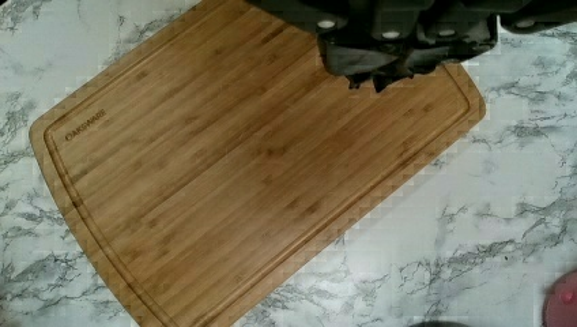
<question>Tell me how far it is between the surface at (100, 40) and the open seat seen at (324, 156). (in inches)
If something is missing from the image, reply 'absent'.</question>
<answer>absent</answer>
